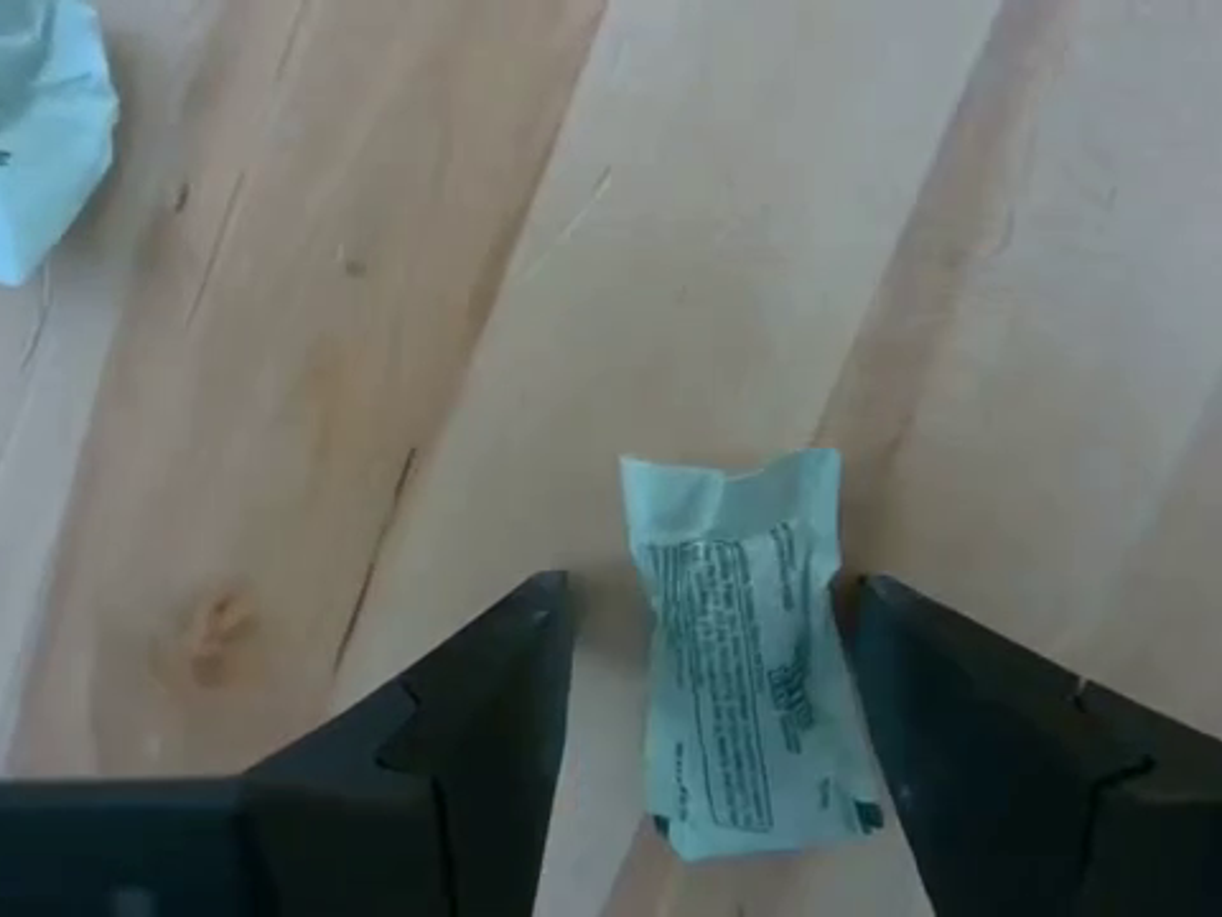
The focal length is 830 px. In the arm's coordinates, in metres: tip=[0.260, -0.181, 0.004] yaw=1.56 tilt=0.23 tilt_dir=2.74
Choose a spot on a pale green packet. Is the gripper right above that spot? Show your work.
Pale green packet: pixel (759, 775)
Spot straight below the gripper: (714, 609)
Offset right in the picture ≈ 0.005 m
Offset up in the picture ≈ -0.020 m
Picture right, in the arm's axes = (cos(yaw), sin(yaw)) = (cos(1.56), sin(1.56)) = (0.011, 1.000)
Picture up, in the arm's axes = (-sin(yaw), cos(yaw)) = (-1.000, 0.011)
Move = offset right × picture right + offset up × picture up = 0.005 × (0.011, 1.000) + (-0.020) × (-1.000, 0.011) = (0.020, 0.005) m
New position = tip + move = (0.260, -0.181) + (0.020, 0.005) = (0.280, -0.176) m
Distance to move = √(0.020² + 0.005²) = 0.021 m
Lined up (within 0.02 m)? 0.021 ≥ 0.02, so no
